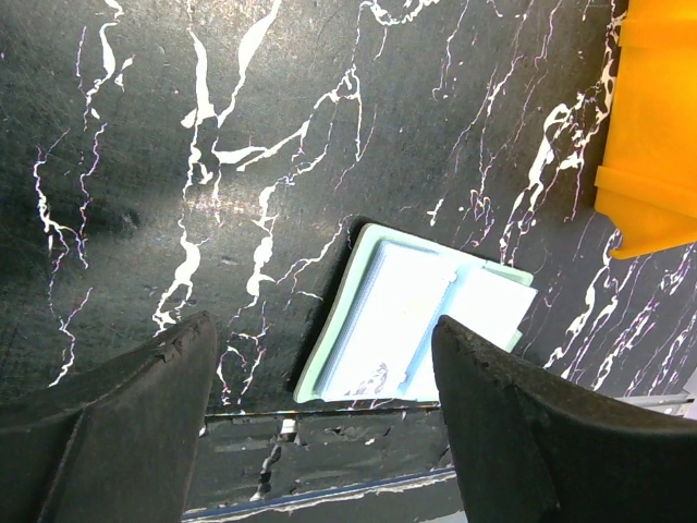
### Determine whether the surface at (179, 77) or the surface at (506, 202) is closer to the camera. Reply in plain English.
It looks like the surface at (179, 77) is nearer.

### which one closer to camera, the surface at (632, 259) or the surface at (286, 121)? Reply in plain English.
The surface at (286, 121) is closer to the camera.

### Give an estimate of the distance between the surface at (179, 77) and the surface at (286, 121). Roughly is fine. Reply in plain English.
Around 5 centimetres, point to point.

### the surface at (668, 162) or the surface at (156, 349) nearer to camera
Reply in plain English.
The surface at (156, 349).

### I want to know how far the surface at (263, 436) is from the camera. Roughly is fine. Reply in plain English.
Somewhere near 26 centimetres.

